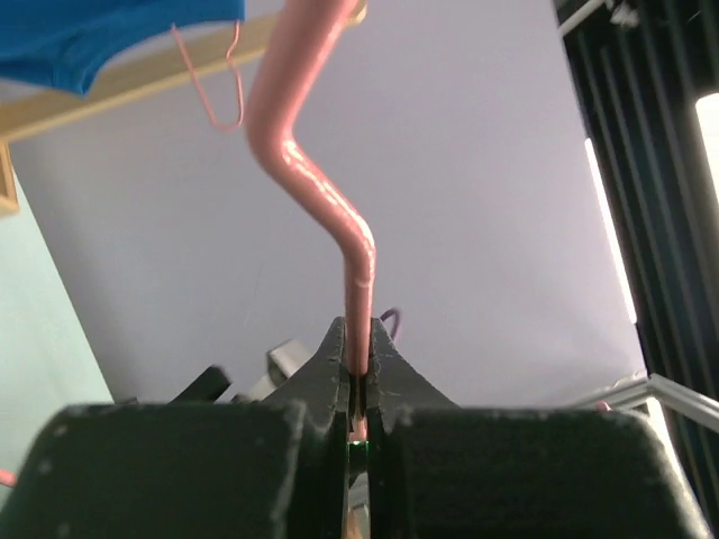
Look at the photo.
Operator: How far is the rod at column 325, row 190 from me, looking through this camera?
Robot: 8.3 centimetres
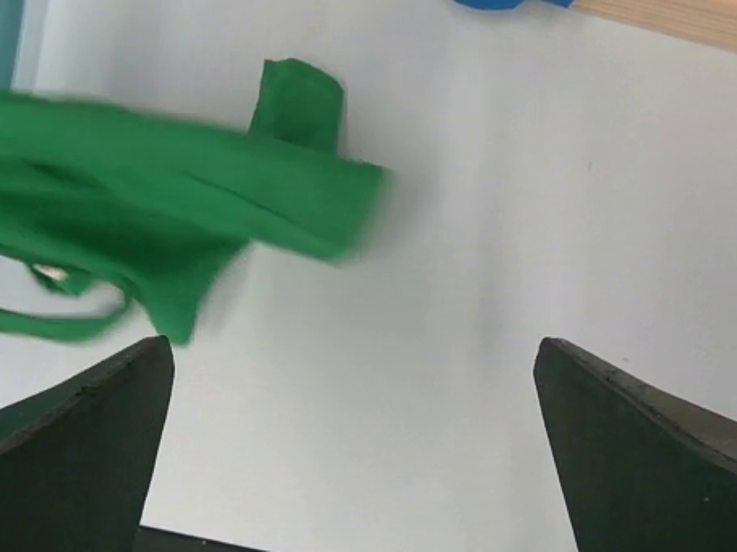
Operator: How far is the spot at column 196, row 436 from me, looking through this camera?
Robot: 48.4 centimetres
